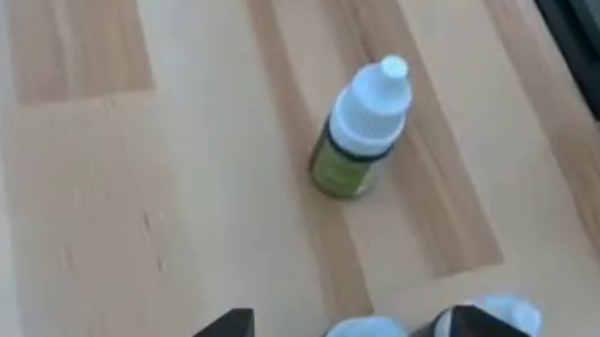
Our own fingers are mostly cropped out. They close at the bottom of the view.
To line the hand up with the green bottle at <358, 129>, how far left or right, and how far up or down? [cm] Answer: Right by 0.3 centimetres, up by 3.2 centimetres.
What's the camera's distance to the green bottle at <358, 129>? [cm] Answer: 13.9 centimetres.
